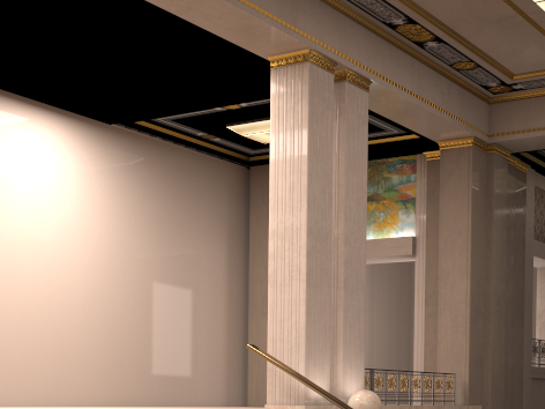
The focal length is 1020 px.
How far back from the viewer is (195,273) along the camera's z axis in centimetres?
2194

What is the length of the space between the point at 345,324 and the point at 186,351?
6.28m

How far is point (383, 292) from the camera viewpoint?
93.2ft

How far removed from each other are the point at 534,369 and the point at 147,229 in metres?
9.27

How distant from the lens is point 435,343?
2085 centimetres

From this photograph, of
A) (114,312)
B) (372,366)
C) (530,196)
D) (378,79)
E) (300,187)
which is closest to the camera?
(300,187)

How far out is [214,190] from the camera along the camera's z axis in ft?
74.6

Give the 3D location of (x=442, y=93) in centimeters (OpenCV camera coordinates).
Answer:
(312, -200, 1921)

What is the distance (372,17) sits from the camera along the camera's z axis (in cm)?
1696

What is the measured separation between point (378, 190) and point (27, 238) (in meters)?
7.74

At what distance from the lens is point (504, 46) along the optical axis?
1826cm

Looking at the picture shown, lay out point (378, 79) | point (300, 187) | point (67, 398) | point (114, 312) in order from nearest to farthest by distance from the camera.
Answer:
point (300, 187), point (378, 79), point (67, 398), point (114, 312)

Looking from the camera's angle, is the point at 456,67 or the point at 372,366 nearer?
the point at 456,67

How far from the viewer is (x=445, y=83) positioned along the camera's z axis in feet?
63.3

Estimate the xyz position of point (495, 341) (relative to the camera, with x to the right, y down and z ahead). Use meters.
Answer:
(4.52, 2.71, 20.33)

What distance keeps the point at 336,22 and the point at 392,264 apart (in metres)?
13.5

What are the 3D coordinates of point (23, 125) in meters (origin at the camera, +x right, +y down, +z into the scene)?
(-4.30, -1.31, 18.65)

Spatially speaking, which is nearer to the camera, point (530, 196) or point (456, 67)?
point (456, 67)

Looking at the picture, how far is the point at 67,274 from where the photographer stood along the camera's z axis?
1902 cm

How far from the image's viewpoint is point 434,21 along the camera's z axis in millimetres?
17123

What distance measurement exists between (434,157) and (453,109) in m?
2.23

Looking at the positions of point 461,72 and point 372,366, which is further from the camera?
point 372,366

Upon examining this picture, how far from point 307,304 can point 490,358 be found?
6.42 m
